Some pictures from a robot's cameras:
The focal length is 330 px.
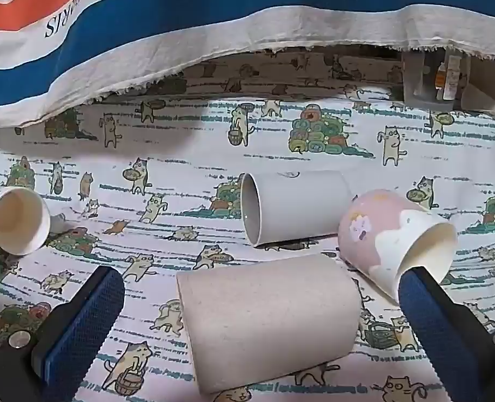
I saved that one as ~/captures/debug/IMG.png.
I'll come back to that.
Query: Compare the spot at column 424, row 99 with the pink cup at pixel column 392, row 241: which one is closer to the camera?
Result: The pink cup at pixel column 392, row 241
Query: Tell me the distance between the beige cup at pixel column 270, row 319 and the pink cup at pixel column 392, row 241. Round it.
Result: 5 in
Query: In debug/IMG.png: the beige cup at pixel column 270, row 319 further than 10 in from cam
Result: No
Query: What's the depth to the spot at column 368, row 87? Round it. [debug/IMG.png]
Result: 19 in
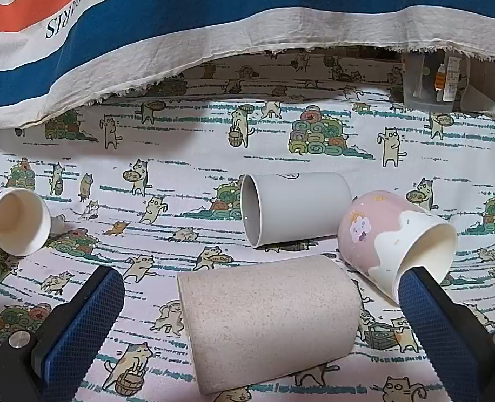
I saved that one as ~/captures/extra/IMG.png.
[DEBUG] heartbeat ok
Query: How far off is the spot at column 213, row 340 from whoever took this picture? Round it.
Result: 6 in
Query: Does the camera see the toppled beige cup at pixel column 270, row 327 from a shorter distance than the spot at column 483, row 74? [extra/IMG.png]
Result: Yes
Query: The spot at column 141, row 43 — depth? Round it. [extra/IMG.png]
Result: 12 in
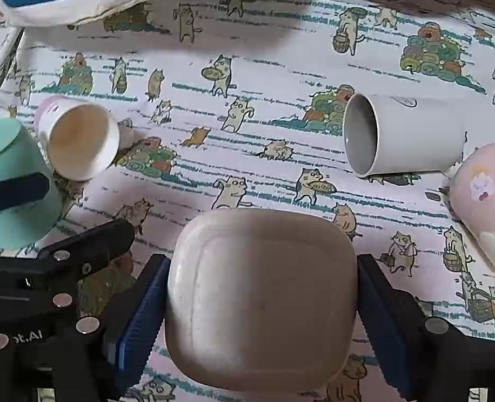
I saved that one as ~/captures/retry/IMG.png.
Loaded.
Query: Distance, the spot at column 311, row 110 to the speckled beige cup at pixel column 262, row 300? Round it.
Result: 13 in
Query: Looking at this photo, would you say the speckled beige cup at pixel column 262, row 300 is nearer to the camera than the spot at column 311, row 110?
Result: Yes
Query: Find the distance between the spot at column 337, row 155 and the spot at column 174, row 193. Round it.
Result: 7 in
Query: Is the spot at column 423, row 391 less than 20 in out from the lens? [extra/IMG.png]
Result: Yes
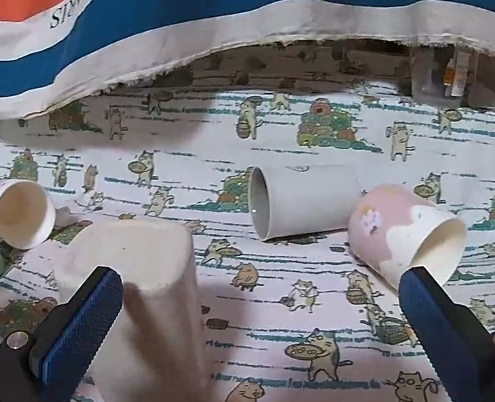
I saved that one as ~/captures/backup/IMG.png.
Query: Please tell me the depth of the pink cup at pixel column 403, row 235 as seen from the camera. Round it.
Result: 10 in
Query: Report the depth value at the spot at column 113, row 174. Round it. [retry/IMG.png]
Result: 13 in
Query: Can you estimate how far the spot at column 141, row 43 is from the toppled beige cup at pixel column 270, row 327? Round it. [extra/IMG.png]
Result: 12 in
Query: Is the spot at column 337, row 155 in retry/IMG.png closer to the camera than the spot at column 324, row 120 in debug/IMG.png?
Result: Yes
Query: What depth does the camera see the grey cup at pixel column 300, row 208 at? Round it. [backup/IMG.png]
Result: 13 in
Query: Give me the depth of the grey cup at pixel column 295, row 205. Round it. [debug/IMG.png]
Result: 13 in
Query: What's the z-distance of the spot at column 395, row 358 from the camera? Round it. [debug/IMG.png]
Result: 8 in
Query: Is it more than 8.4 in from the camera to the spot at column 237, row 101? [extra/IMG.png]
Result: Yes
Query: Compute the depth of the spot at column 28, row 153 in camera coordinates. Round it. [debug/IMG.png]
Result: 19 in
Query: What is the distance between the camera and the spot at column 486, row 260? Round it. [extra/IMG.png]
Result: 13 in
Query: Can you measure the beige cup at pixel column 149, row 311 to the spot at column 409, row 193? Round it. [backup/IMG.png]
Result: 10 in
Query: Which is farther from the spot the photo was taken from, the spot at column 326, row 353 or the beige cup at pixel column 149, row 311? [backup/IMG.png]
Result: The spot at column 326, row 353
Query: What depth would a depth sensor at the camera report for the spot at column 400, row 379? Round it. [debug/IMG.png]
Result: 7 in
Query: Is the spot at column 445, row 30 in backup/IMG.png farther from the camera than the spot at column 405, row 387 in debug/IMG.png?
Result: Yes
